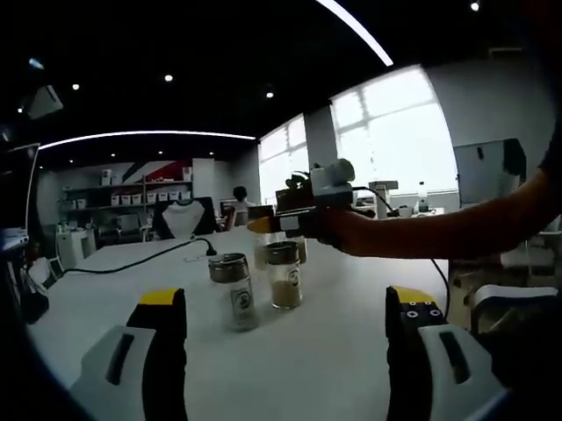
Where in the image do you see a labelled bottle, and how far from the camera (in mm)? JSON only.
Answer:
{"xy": [235, 294], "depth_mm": 173}

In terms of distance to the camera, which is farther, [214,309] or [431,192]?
[431,192]

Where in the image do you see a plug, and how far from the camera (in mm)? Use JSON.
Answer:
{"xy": [209, 249], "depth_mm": 533}

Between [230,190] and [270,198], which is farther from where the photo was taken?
[230,190]

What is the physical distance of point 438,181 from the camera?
163.1 centimetres

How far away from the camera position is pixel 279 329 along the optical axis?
17.9 cm

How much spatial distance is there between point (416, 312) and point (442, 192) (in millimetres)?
2358

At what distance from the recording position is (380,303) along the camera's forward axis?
20.2cm

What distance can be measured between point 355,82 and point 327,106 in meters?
0.66

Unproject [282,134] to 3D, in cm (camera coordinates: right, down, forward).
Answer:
(-9.8, -163.3, 376.7)

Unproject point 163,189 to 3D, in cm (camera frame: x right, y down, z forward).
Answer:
(-322.2, -53.0, 404.8)

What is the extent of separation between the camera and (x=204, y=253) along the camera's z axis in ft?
1.93

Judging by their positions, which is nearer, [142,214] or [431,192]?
[431,192]

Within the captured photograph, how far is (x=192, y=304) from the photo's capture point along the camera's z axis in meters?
0.23

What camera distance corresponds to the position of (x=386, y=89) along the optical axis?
1931 millimetres

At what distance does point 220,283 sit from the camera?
0.560 ft

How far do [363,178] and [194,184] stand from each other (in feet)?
13.83

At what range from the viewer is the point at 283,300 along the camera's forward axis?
0.23 metres

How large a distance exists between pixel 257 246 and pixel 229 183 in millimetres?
5321
